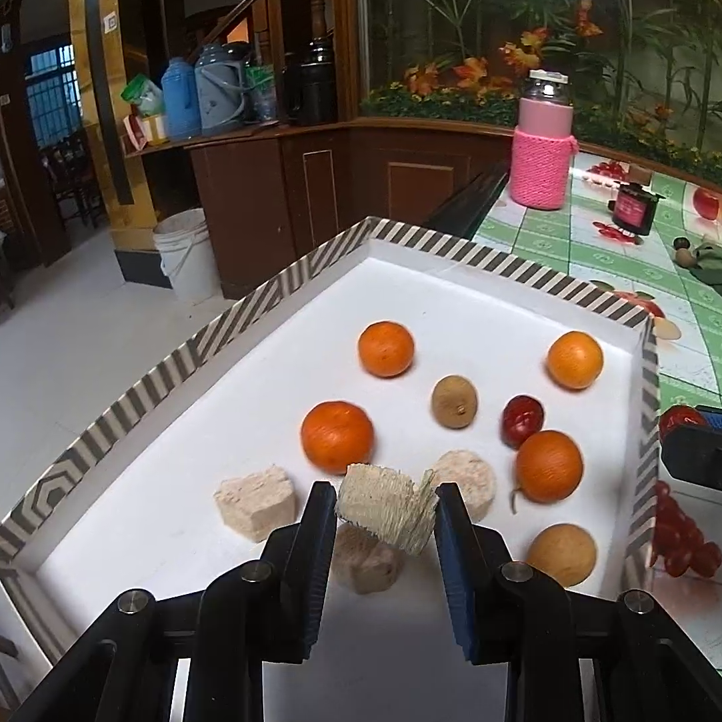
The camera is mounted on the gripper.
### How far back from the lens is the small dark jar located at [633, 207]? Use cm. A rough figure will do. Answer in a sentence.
The range from the camera to the small dark jar located at [633, 207] is 42 cm.

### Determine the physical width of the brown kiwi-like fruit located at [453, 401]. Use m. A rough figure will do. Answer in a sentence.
To grasp the brown kiwi-like fruit located at [453, 401], the gripper must open about 0.02 m.

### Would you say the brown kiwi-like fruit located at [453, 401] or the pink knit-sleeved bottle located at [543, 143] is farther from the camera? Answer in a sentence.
Of the brown kiwi-like fruit located at [453, 401] and the pink knit-sleeved bottle located at [543, 143], the one sitting further away is the pink knit-sleeved bottle.

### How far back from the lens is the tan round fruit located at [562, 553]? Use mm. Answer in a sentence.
The z-distance from the camera to the tan round fruit located at [562, 553] is 135 mm.

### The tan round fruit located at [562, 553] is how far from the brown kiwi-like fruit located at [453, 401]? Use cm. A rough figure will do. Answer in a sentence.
Measured in 3D, the distance from the brown kiwi-like fruit located at [453, 401] to the tan round fruit located at [562, 553] is 9 cm.

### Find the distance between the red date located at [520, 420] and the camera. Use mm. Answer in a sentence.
From the lens, the red date located at [520, 420] is about 189 mm away.

